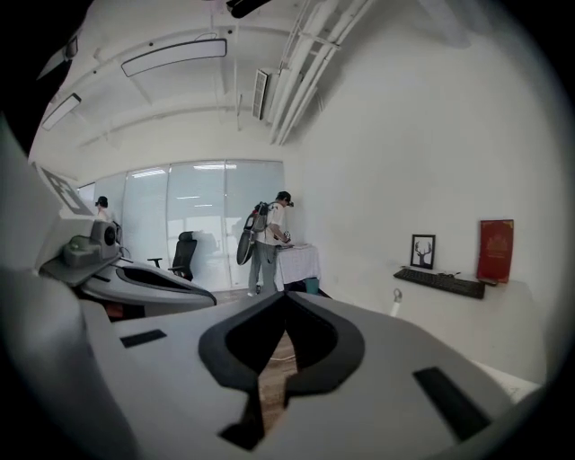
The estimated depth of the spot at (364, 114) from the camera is 0.902 metres.
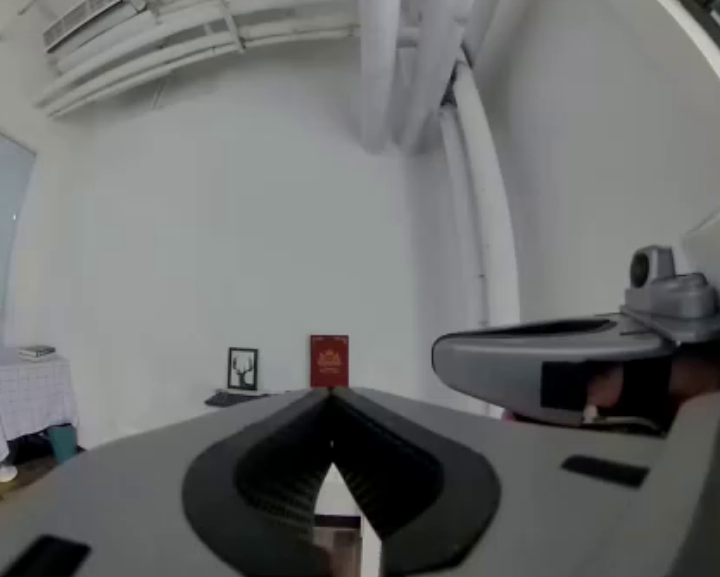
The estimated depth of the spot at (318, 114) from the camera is 1.293 metres.
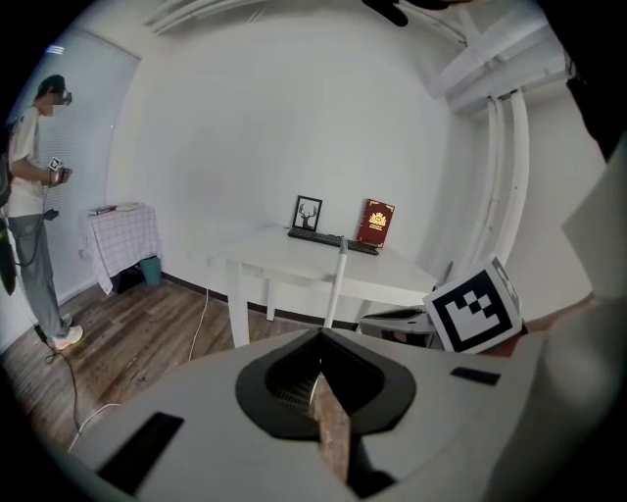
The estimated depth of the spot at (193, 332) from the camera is 0.759 metres.
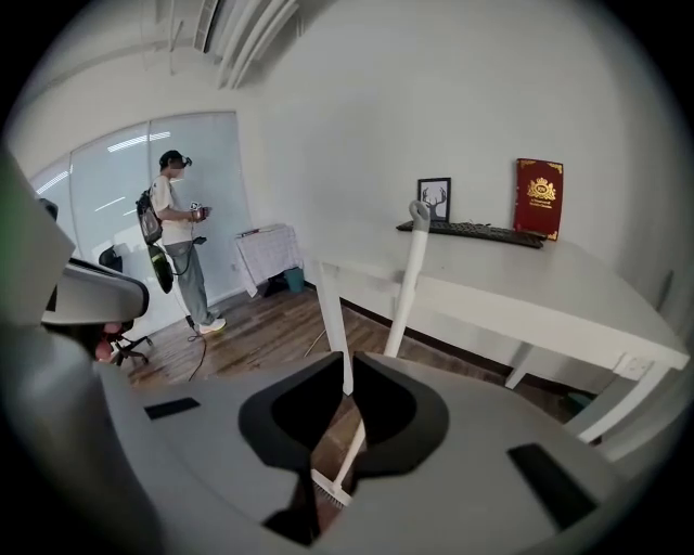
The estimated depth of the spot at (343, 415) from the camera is 0.633 metres.
